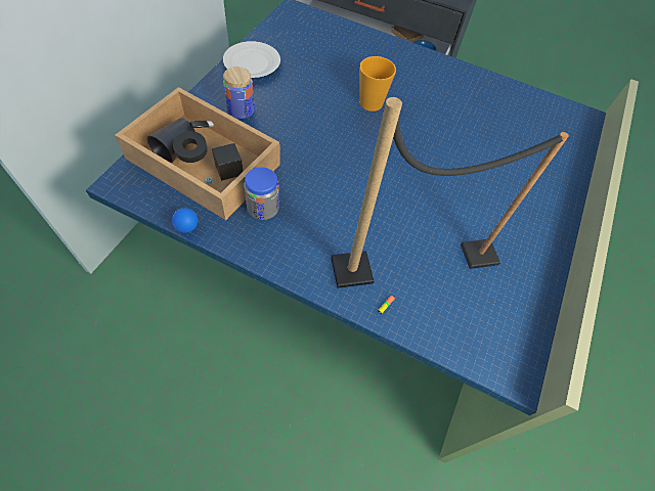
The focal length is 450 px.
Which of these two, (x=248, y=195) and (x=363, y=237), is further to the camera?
(x=248, y=195)

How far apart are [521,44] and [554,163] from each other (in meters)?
1.66

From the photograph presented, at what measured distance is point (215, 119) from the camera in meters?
1.08

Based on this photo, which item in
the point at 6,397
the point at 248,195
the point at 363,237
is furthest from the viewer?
the point at 6,397

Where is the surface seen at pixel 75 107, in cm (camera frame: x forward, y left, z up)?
(121.0, 67.5, 36.8)

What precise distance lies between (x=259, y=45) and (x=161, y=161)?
1.753ft

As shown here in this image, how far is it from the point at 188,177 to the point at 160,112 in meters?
0.23

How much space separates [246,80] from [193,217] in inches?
14.39

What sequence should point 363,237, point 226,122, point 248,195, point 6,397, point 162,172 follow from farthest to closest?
point 6,397, point 226,122, point 162,172, point 248,195, point 363,237

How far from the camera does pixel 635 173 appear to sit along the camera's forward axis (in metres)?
2.02

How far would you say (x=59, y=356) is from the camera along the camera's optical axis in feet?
4.64

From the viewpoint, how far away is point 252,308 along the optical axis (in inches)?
60.90

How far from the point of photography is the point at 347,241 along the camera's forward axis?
0.98 m

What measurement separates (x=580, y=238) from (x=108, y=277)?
4.726 feet

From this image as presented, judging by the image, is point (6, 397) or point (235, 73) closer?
point (235, 73)

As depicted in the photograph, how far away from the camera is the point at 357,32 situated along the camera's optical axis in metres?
1.39

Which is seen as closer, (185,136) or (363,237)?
(363,237)

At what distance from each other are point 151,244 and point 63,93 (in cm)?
62.4

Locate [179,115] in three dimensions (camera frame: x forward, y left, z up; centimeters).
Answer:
(112.7, 36.8, 32.5)

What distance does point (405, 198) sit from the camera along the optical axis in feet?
3.47

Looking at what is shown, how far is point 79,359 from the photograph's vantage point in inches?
55.67

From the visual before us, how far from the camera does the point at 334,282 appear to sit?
3.044 feet

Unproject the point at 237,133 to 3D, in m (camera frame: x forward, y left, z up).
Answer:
(1.067, 0.211, 0.264)
